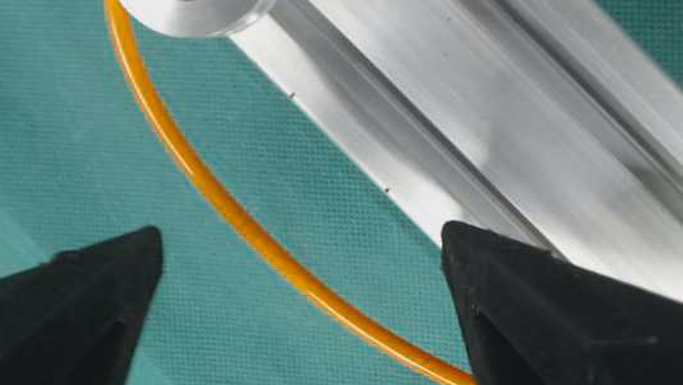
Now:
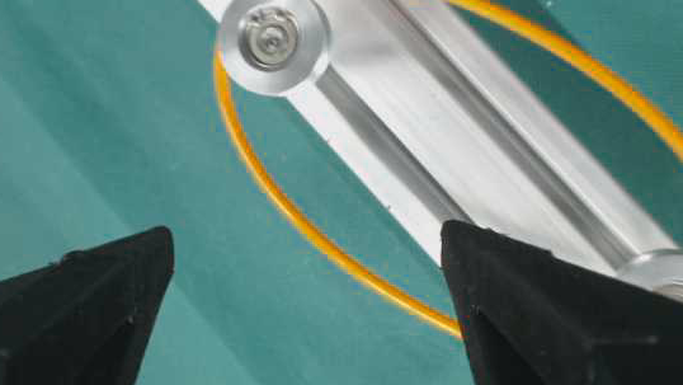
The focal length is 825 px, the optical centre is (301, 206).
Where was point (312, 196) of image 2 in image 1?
[273, 169]
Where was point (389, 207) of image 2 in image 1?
[383, 188]
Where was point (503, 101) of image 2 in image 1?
[555, 24]
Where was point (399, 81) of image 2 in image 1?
[395, 2]
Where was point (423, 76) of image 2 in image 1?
out of view
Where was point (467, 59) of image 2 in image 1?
out of view
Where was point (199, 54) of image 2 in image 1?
out of view
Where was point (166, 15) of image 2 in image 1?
out of view
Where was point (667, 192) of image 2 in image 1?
out of view
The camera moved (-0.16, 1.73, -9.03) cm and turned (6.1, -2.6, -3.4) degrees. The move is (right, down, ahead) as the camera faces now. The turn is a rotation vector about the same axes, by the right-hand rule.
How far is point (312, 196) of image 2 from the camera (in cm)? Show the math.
Same point in image 1: (273, 169)
Lens distortion: small
Without the rotation = (273, 169) rotated by (-6.1, 2.6, 3.4) degrees = (310, 256)
Shift in y = 256 - 196 = 60 px
Pixels from centre = 256 - 206 = 50 px
Depth = (focal length * move down - pixels from centre * move ahead) / shift = (825 * 1.73 - 50 * (-9.03)) / 60 = (1427.25 - (-451.5)) / 60 = 1878.75 / 60 = 31.3 cm
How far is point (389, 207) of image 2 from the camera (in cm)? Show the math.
Same point in image 1: (383, 188)
Lens distortion: small
Without the rotation = (383, 188) rotated by (-6.1, 2.6, 3.4) degrees = (420, 282)
Shift in y = 282 - 207 = 75 px
Pixels from centre = 282 - 206 = 76 px
Depth = (focal length * move down - pixels from centre * move ahead) / shift = (825 * 1.73 - 76 * (-9.03)) / 75 = (1427.25 - (-686.28)) / 75 = 2113.53 / 75 = 28.2 cm
